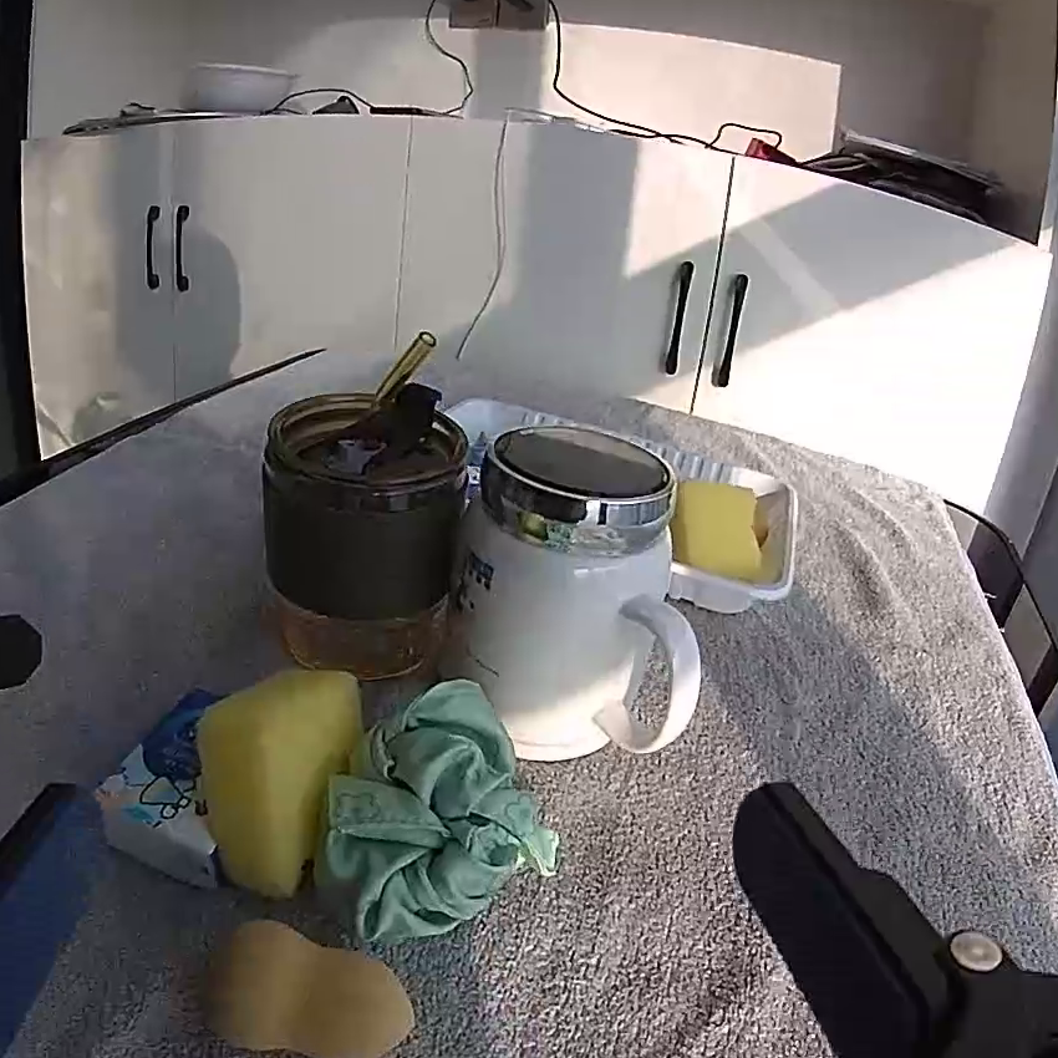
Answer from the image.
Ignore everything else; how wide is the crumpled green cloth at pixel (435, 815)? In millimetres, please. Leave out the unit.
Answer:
74
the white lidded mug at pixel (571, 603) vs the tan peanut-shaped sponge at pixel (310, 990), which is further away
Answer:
white lidded mug
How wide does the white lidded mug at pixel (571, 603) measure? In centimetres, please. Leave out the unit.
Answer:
8.4
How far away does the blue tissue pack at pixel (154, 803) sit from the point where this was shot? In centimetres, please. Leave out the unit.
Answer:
24.1
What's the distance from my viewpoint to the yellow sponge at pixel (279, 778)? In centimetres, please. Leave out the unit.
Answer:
23.0
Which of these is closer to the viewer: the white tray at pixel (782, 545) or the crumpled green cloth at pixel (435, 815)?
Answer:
crumpled green cloth
